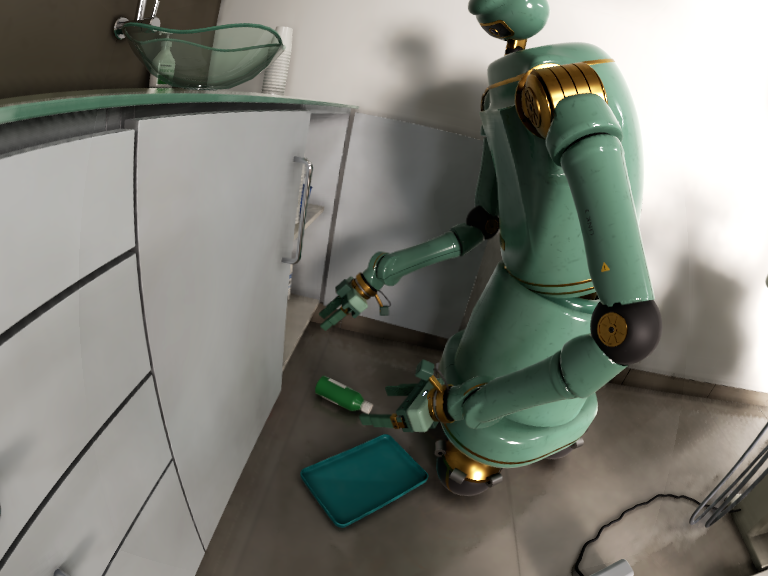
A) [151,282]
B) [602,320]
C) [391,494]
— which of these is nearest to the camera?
[151,282]

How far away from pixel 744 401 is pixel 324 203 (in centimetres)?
238.9

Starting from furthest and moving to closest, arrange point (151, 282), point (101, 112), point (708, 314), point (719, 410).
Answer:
point (719, 410) → point (708, 314) → point (151, 282) → point (101, 112)

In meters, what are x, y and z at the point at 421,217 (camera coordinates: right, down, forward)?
(0.118, -0.223, 1.211)

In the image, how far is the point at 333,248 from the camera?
130.9 centimetres

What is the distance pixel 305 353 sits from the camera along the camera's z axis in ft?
4.21

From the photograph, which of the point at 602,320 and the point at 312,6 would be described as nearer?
the point at 602,320

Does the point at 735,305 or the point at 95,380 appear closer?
the point at 95,380

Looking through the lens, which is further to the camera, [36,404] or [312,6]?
[312,6]

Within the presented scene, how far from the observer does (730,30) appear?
0.79 m

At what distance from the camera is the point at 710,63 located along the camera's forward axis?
2.848ft

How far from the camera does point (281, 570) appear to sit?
61.7 centimetres

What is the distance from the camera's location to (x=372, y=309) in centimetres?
137.8

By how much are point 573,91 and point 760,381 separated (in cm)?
221.4

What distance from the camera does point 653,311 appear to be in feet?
1.20

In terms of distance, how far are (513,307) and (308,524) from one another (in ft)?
2.10

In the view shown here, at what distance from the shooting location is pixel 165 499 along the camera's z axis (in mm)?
387

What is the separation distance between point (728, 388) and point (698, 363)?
363 mm

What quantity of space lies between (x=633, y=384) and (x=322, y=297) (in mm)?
1390

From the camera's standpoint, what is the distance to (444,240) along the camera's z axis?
96.6cm

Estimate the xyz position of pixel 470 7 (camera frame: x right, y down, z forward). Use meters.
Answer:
(0.160, -0.519, 0.577)

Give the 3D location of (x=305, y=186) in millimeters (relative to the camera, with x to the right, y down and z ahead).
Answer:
(-141, -183, 674)

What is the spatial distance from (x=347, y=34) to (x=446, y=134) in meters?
0.45
